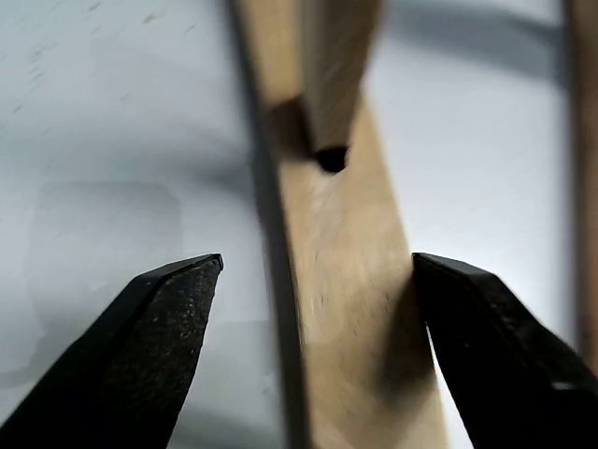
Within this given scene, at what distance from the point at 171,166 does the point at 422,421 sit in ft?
0.406

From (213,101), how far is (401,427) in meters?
0.136

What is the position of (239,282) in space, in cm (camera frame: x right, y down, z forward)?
(-2.5, 1.5, 10.3)

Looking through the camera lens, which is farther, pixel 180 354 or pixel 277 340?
pixel 277 340

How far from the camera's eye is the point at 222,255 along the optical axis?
0.105m

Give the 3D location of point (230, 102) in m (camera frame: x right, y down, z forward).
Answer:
(-0.033, -0.059, 0.119)

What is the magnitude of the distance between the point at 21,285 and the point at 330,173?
11.7 cm

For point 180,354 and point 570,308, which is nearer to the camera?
point 180,354

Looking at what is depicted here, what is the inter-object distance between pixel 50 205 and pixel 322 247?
0.105m

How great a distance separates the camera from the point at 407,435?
3.28 inches

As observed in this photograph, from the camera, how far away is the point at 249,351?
98 mm

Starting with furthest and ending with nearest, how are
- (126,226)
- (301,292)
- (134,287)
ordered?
(126,226) → (301,292) → (134,287)

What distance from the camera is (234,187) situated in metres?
0.111

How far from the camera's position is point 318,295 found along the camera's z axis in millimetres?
86

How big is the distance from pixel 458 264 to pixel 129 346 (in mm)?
81

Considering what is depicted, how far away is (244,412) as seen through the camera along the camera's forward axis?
0.094 meters

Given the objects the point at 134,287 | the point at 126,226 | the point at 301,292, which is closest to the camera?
the point at 134,287

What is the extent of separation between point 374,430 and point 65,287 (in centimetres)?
11.4

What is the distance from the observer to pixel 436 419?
0.084 meters

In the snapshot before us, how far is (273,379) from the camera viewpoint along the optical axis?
3.82 inches

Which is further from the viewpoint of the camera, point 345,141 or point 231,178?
point 231,178

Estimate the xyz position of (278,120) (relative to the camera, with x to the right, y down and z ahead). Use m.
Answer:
(-0.010, -0.042, 0.097)

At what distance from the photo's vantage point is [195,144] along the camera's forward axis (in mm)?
114
